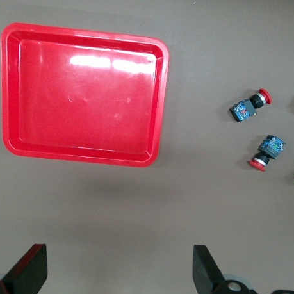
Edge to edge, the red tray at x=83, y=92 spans 0.331 metres.
